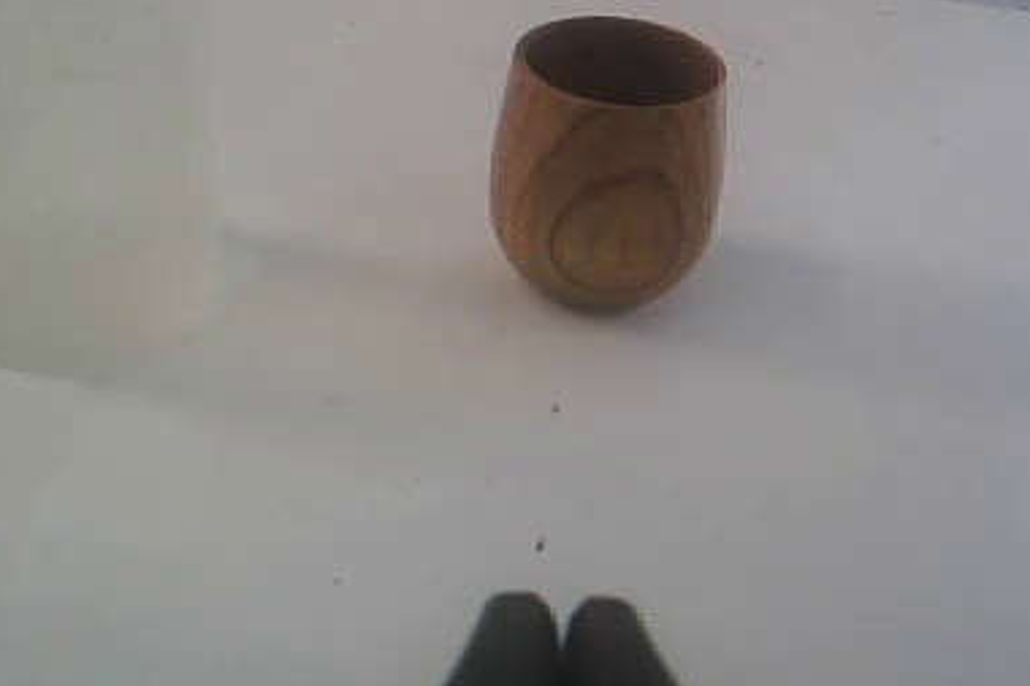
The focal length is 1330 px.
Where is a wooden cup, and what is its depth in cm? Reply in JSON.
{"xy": [605, 158], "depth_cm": 38.8}
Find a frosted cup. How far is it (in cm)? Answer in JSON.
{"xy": [23, 69], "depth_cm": 32.8}
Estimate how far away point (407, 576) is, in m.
0.336
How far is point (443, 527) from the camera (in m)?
0.352
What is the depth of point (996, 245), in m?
0.498
